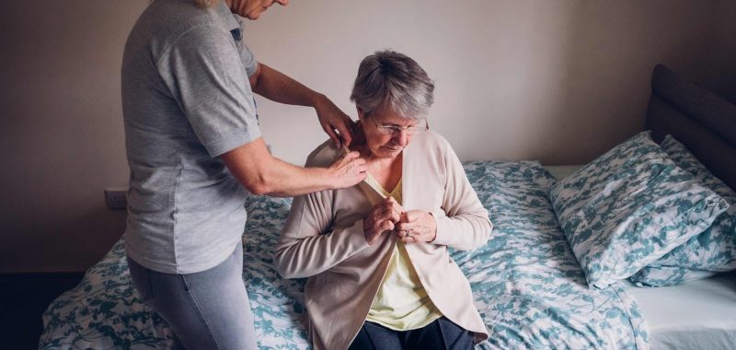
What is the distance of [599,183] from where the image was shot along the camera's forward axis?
2096 millimetres

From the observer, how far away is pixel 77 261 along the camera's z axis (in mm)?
2840

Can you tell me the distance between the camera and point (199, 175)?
119 cm

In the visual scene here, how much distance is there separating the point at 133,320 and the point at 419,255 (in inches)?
32.1

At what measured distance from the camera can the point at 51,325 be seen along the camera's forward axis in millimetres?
1597

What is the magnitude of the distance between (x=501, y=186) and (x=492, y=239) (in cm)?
45

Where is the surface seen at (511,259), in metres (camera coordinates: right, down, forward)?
(0.49, 0.28, 1.90)

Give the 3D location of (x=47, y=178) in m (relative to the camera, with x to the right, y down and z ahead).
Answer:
(-1.52, 0.02, 2.67)

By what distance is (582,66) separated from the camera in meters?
2.57

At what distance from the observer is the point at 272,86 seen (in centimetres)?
174

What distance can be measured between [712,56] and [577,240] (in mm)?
1270

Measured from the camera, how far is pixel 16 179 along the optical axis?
8.75ft

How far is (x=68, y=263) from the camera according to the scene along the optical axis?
284 centimetres

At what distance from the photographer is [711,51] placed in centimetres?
252

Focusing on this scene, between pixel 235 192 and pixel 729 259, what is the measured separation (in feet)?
4.89

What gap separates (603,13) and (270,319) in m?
1.94

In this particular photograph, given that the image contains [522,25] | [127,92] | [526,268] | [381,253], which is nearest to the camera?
[127,92]

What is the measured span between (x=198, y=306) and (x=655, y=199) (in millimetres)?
1437

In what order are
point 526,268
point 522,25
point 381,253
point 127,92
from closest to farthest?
point 127,92 < point 381,253 < point 526,268 < point 522,25

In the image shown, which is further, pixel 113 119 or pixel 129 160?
pixel 113 119

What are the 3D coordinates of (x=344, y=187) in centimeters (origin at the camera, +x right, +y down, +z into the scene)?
(-6, 3, 137)

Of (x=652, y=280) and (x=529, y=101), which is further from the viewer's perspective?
(x=529, y=101)
